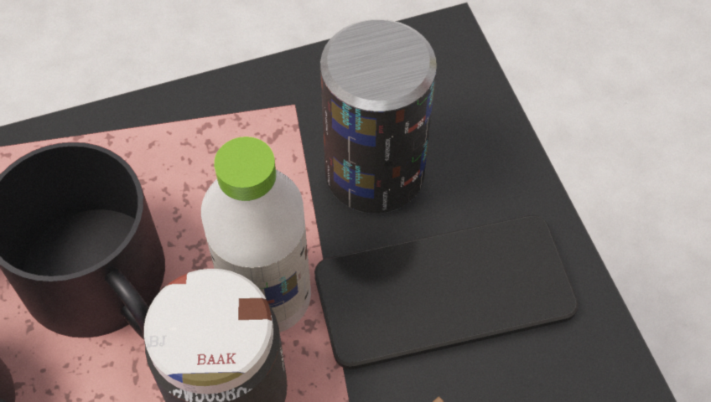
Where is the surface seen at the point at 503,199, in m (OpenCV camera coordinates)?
(0.097, -0.001, 0.672)

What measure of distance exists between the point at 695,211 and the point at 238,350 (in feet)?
3.32

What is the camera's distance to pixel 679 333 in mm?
1288

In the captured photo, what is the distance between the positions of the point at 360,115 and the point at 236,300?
12.5 centimetres

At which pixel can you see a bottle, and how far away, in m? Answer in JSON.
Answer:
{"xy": [259, 226], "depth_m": 0.522}

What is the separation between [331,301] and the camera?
625mm

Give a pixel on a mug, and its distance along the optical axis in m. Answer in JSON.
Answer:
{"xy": [75, 232], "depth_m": 0.654}

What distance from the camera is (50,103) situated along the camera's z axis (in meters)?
1.47

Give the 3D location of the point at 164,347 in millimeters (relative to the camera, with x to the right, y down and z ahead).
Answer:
(-96, 74, 513)

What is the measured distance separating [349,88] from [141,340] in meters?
0.20

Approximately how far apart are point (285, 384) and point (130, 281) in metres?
0.11

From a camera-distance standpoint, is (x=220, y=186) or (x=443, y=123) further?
(x=443, y=123)

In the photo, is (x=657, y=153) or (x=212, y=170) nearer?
(x=212, y=170)

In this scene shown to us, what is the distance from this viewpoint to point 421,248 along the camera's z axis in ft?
2.11

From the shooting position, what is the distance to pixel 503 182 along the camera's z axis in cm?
67.8

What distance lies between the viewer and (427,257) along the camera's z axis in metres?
0.64

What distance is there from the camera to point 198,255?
0.65 metres

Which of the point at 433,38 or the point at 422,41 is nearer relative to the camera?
the point at 422,41

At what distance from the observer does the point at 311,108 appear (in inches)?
27.92
